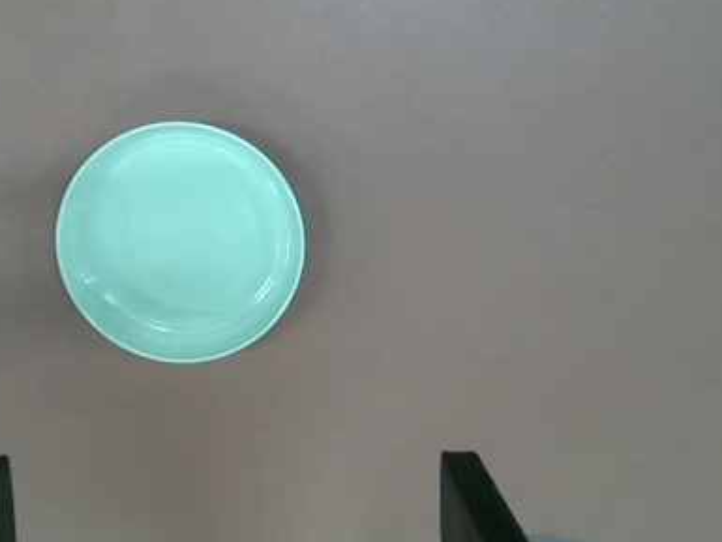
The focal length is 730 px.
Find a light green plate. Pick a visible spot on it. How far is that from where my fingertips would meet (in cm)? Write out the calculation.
Where the fingertips would meet: pixel (226, 466), depth ≈ 16.4 cm
Light green plate: pixel (180, 225), depth ≈ 59.8 cm
Ahead = object depth - fingertip depth = 59.8 - 16.4 = 43.4 cm
Right of the fingertips ≈ -6.6 cm
Down from the fingertips ≈ -4.0 cm
Straight-line distance = √(ahead² + right² + down²) = √(43.4² + (-6.6)² + (-4.0)²) = 44.1 cm
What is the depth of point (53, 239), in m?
0.605
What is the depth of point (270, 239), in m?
0.597
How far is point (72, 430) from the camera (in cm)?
63.7
